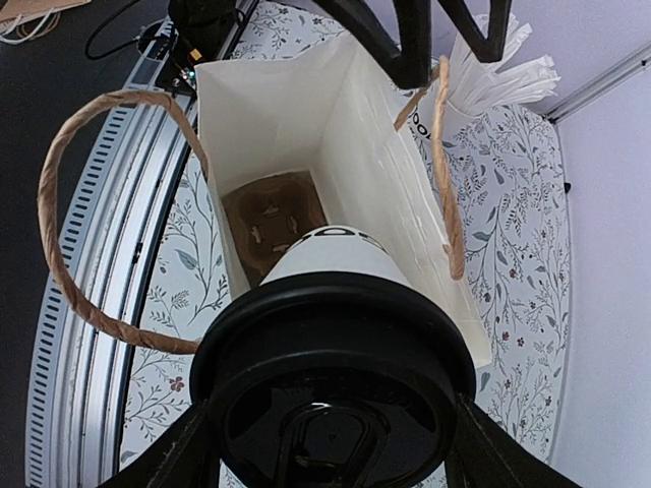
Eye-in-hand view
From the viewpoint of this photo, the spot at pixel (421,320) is 0.083 m away.
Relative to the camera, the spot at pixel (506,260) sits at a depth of 0.526 m.
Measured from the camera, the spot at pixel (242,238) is 0.390 m away.
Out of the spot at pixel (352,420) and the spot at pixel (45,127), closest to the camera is the spot at pixel (352,420).
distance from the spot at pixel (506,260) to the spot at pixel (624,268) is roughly 0.250 m
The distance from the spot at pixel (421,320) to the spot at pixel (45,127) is 0.547 m.
